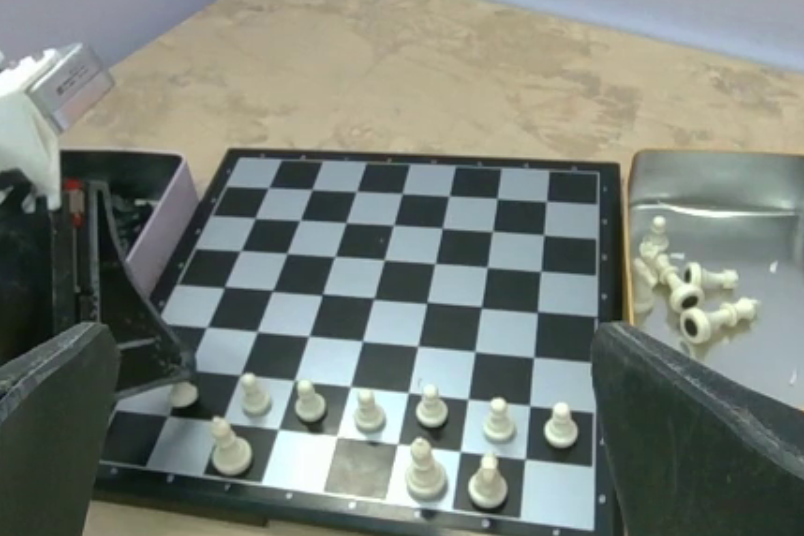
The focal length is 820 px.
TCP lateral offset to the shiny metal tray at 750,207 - right by 24.8 centimeters
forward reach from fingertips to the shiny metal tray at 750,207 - 26.2 centimeters
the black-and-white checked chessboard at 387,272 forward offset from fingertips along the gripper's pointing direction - 22.0 centimeters
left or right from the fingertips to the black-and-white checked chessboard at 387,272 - right
